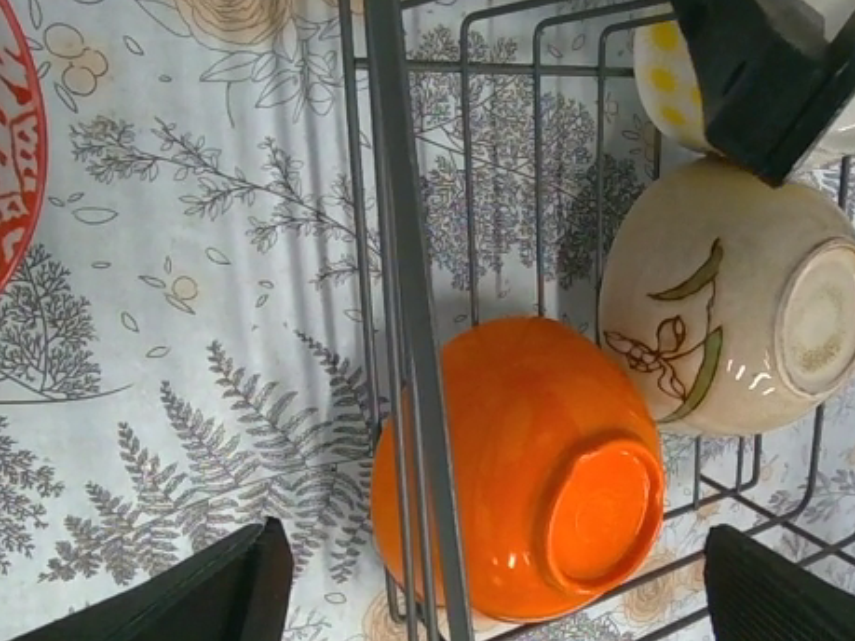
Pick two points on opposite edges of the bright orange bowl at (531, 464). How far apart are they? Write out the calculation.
Actual size ~ 10.1 cm
Edges: (539, 318), (574, 611)
Apparent size = sqrt((574 - 539)**2 + (611 - 318)**2) = 295 px
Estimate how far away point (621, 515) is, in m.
0.274
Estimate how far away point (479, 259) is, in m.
0.307
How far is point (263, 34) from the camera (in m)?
0.242
